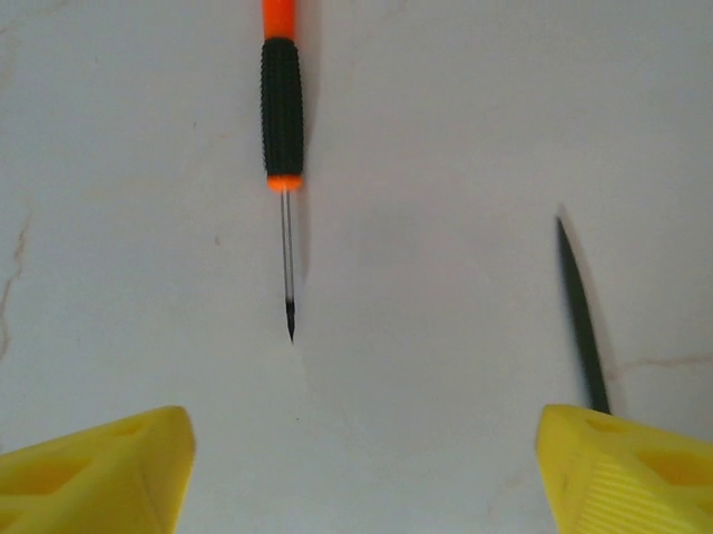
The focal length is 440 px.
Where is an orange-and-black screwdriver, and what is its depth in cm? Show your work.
Location: (283, 116)
Edge pixels: (267, 170), (302, 169)
Size in the image = sqrt((302 - 267)**2 + (170 - 169)**2) = 35 px
Real size ~ 1.1 cm
Depth = focal length * real size / size in the image = 440 * 1.1 / 35 = 13.8 cm
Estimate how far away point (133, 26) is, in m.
0.147
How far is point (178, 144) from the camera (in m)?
0.149
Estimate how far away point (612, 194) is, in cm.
14.3
